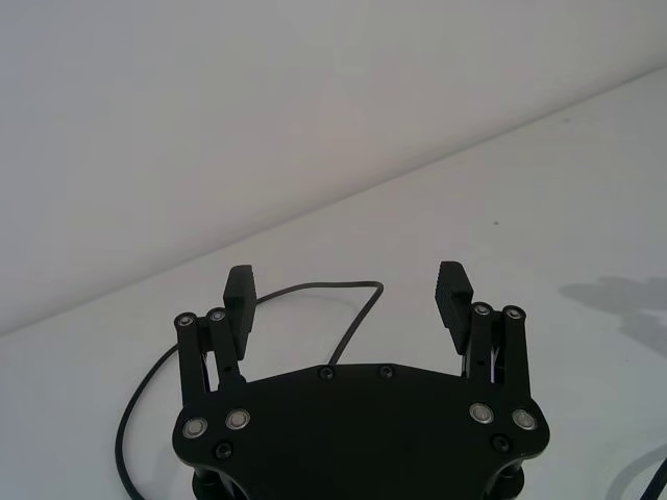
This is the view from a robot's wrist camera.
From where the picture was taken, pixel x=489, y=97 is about 23.2 in away.
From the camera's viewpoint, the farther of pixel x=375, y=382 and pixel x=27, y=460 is pixel x=27, y=460.
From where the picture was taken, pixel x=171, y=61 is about 15.5 in away.
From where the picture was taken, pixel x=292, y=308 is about 16.7 in away.
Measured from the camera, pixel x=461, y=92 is 22.1 in away.
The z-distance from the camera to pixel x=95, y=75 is 14.7 in.
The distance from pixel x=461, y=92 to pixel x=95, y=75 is 17.4 in.
